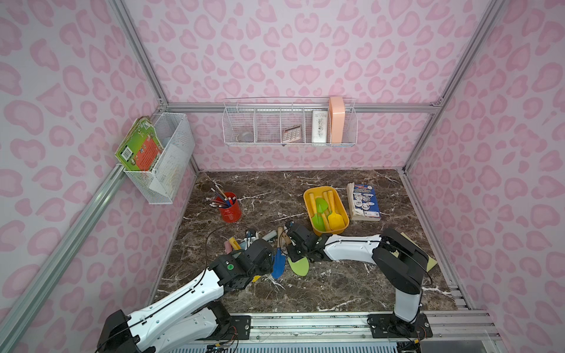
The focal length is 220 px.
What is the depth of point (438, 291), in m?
0.82
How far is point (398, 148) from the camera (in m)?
1.18
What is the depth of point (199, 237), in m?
0.98
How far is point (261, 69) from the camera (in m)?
0.88
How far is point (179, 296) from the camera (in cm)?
47.1
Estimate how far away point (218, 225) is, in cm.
101.4
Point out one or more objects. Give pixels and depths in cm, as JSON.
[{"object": "white box in shelf", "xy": [320, 119], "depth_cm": 93.5}, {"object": "pink case", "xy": [336, 104], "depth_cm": 83.3}, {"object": "small brown palette", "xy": [289, 134], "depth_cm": 96.8}, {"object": "round glass jar", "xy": [246, 135], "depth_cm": 94.5}, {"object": "green red book", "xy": [141, 148], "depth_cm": 73.6}, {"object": "red pen cup", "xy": [231, 213], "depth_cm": 96.4}]
